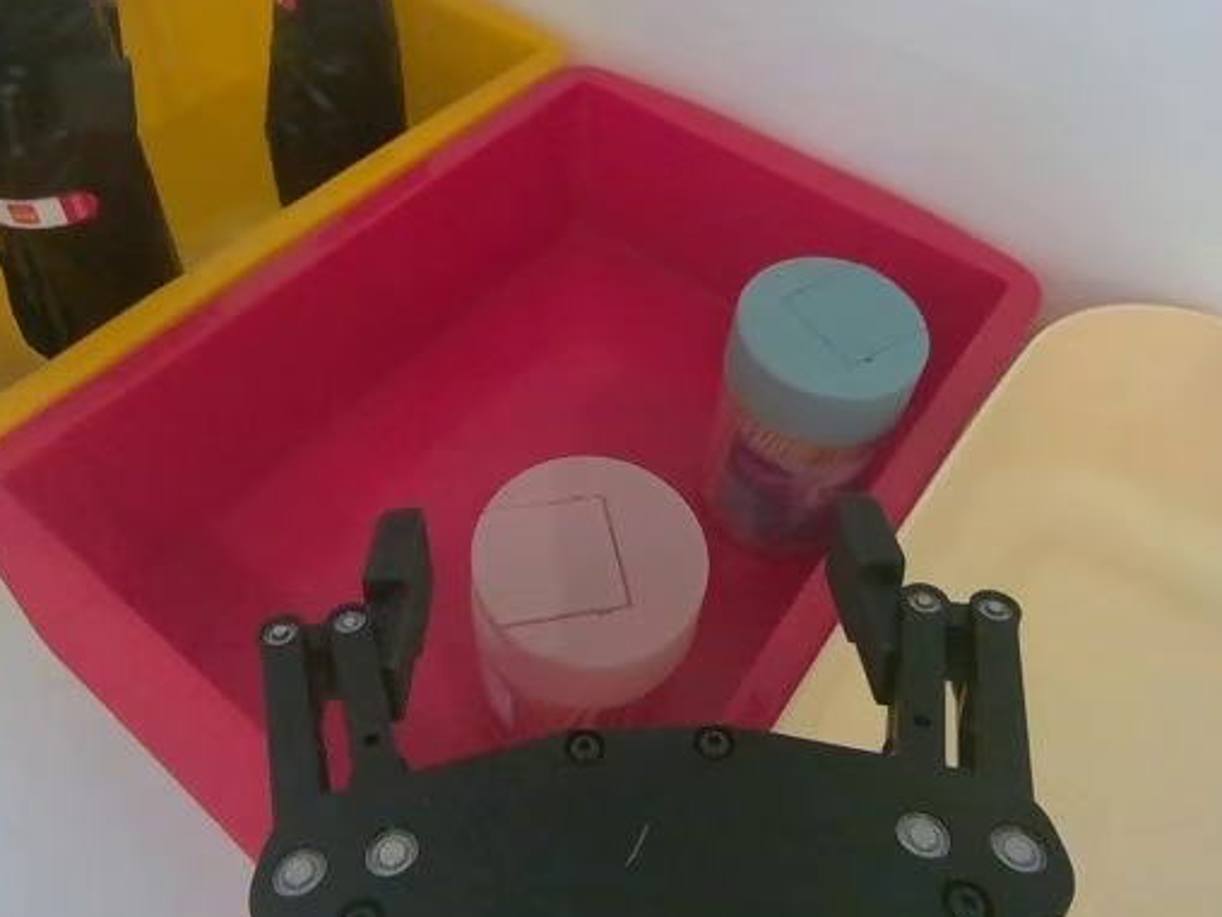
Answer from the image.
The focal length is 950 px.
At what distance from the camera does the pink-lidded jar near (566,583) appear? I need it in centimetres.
In camera coordinates, the pink-lidded jar near (566,583) has a depth of 18.8 cm.
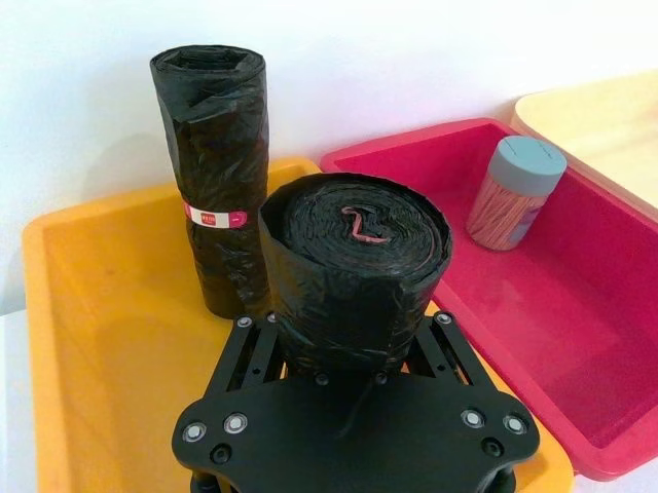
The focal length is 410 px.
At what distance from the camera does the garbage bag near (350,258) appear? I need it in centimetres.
In camera coordinates, the garbage bag near (350,258) has a depth of 10.3 cm.
